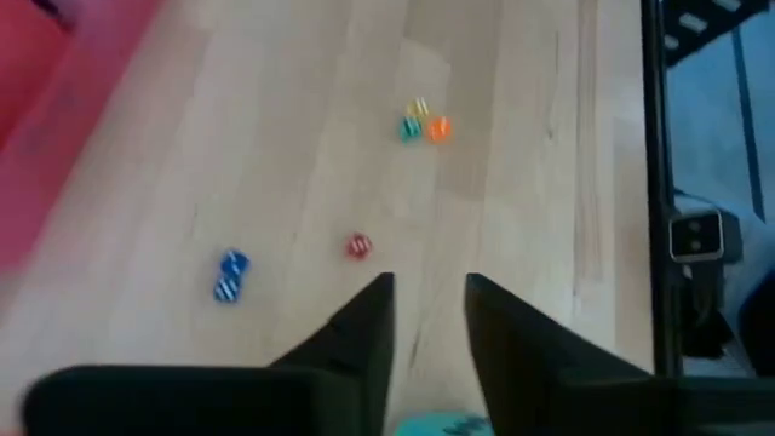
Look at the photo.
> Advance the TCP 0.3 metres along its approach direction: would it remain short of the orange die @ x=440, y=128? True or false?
False
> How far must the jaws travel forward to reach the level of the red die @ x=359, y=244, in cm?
Approximately 15.8 centimetres
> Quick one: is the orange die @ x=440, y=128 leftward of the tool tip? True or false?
False
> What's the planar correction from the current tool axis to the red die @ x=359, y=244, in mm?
33 millimetres to the left and 53 millimetres down
